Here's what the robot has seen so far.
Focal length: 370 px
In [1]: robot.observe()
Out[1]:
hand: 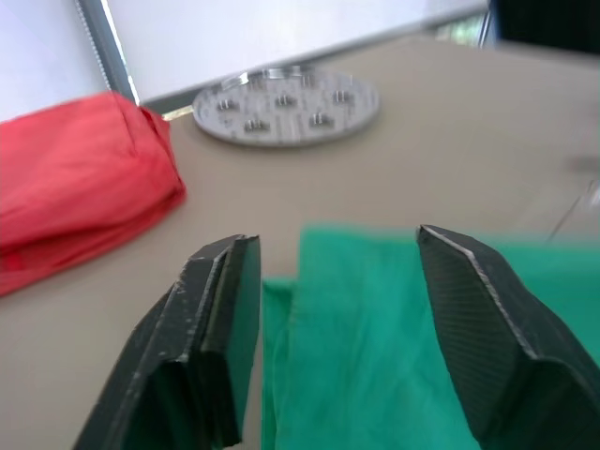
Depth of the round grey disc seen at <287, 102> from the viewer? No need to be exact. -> 448 millimetres
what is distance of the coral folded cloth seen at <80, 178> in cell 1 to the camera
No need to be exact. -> 264 millimetres
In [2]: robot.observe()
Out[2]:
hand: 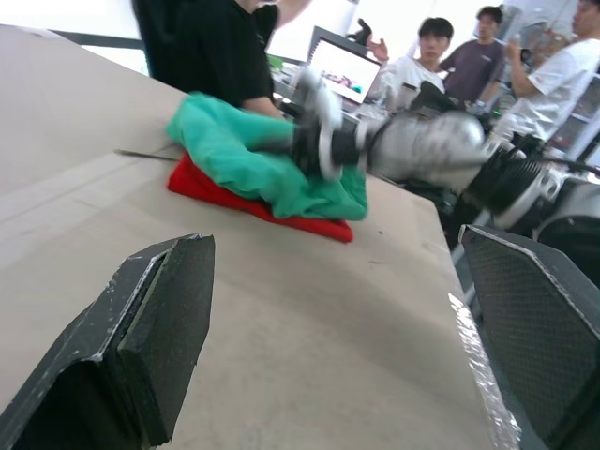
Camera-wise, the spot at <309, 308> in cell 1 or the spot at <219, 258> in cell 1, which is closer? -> the spot at <219, 258> in cell 1
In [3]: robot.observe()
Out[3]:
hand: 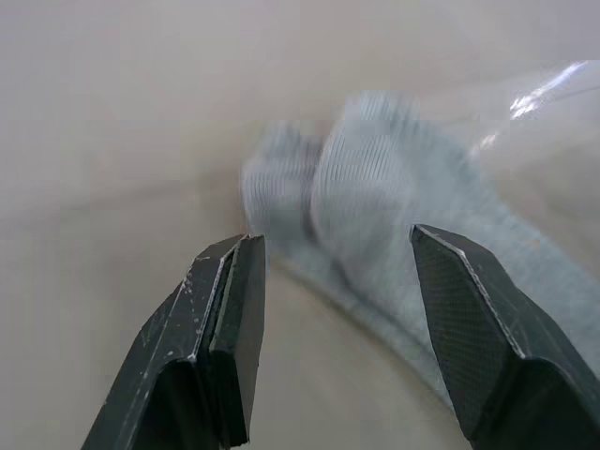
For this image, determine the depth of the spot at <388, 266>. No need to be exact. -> 119 millimetres
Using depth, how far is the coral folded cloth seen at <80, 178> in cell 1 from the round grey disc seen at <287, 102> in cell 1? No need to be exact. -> 258 millimetres
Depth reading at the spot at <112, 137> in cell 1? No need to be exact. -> 310 millimetres
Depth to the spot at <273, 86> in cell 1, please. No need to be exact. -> 497 millimetres
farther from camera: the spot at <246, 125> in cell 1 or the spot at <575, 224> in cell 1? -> the spot at <246, 125> in cell 1
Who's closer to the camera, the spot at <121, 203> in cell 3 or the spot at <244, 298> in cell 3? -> the spot at <244, 298> in cell 3
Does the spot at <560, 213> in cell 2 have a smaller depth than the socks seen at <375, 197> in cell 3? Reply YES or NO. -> NO
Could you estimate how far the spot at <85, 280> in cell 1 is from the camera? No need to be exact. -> 254 millimetres
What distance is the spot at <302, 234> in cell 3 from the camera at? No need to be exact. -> 121 millimetres
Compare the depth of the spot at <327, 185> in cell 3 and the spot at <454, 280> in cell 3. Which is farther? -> the spot at <327, 185> in cell 3
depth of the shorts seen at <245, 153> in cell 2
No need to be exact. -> 365 millimetres
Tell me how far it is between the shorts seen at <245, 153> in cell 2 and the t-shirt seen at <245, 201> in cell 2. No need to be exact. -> 48 millimetres
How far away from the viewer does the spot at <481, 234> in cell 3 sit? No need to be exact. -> 138 millimetres
